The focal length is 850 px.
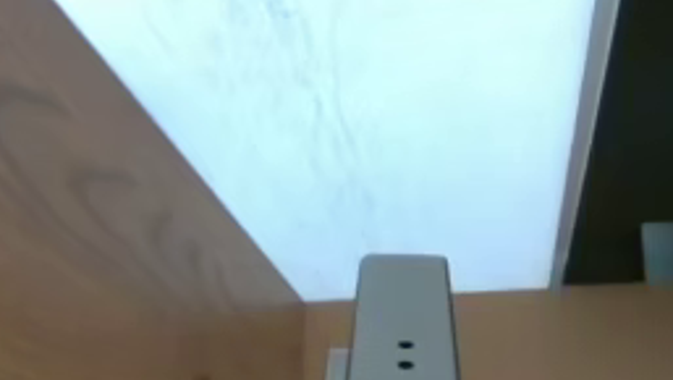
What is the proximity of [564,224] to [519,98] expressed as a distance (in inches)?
12.25

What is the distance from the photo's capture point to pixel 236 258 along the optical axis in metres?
0.948

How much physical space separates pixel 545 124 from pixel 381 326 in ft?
2.190

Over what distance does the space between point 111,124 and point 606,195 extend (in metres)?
0.610

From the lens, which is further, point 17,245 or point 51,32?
point 51,32

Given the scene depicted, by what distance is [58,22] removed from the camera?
591 millimetres

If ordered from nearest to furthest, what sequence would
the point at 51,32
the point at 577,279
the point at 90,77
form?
the point at 51,32 → the point at 90,77 → the point at 577,279

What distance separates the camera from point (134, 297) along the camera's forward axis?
0.677m

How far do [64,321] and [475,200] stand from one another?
0.482 metres

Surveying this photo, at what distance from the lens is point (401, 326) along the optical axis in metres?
0.113

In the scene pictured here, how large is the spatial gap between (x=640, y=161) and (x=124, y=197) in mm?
578

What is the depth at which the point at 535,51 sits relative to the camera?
646 millimetres

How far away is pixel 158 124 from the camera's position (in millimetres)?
753

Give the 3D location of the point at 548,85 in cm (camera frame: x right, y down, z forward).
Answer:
(17.2, -8.3, 68.9)

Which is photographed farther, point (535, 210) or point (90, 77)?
point (535, 210)

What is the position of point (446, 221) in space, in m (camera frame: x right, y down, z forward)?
(0.126, 0.037, 0.963)

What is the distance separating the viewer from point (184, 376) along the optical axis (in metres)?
0.766

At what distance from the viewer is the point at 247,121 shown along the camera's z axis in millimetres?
748

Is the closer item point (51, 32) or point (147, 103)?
point (51, 32)

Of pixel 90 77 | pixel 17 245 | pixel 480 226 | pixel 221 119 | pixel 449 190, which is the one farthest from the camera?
pixel 480 226

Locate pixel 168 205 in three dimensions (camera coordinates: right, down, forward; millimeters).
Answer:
(-147, 16, 765)

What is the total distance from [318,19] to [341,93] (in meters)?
0.104

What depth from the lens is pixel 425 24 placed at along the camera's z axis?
2.016 ft
